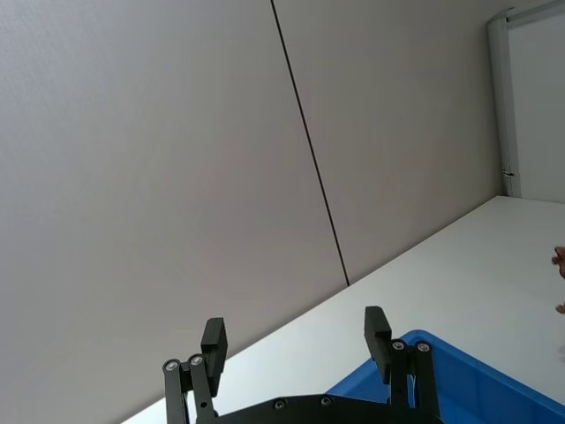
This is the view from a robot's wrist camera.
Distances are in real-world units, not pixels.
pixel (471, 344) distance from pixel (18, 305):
52.6 cm
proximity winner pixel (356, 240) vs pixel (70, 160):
pixel (70, 160)
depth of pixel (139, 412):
46.5 cm
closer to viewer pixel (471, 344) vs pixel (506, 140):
pixel (471, 344)
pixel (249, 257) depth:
51.5 cm
